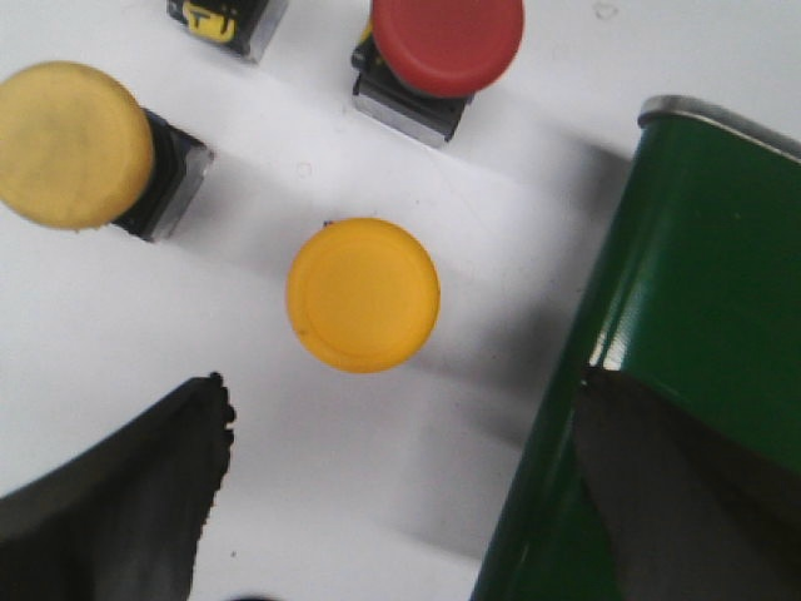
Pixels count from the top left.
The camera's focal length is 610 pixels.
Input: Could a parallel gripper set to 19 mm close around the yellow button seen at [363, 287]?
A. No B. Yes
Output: A. No
